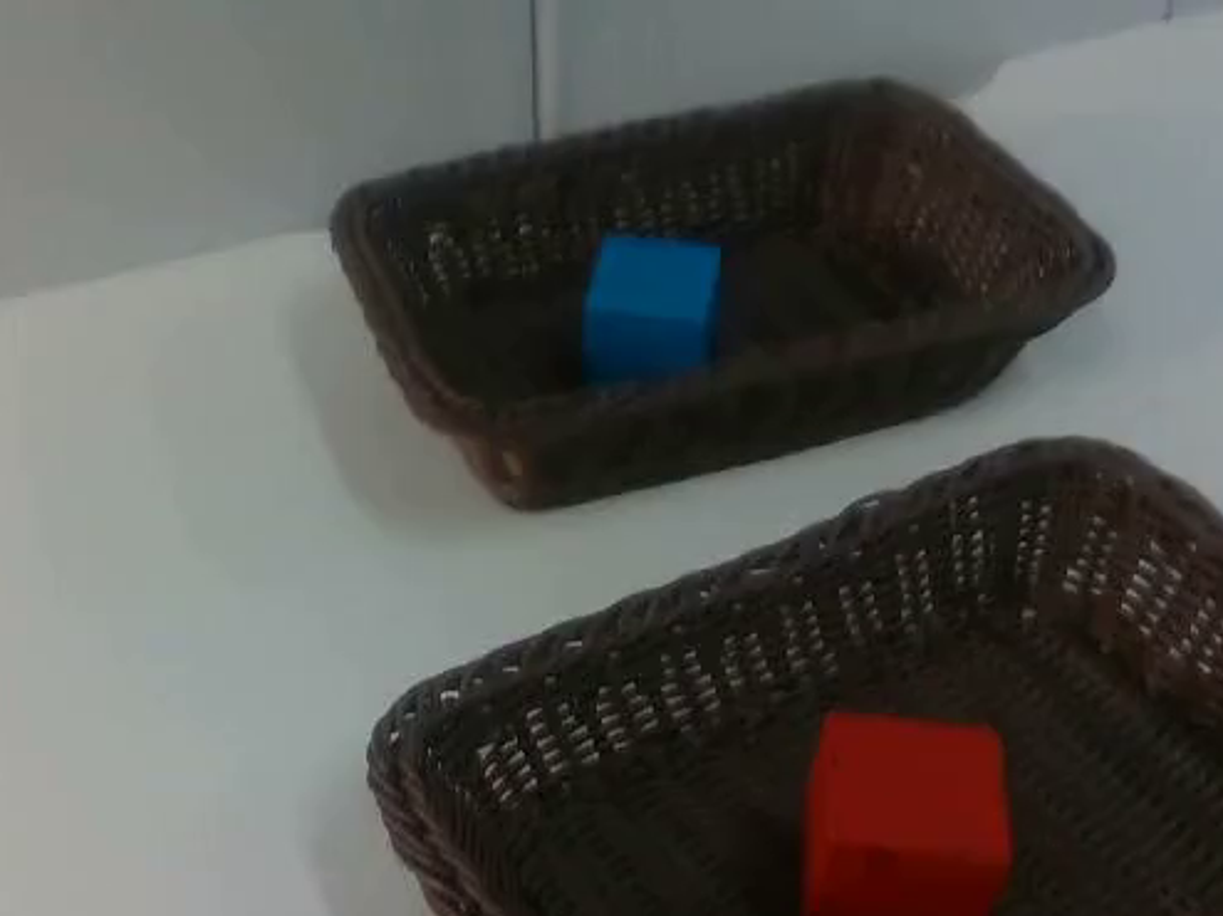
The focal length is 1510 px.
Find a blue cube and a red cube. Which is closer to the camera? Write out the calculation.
Blue cube: pixel (652, 305), depth: about 60.5 cm
Red cube: pixel (907, 830), depth: about 42.7 cm
Depths: 42.7 < 60.5
Answer: red cube
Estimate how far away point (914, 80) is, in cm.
86.1
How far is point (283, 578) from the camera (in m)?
0.604
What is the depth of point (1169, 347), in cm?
67.6
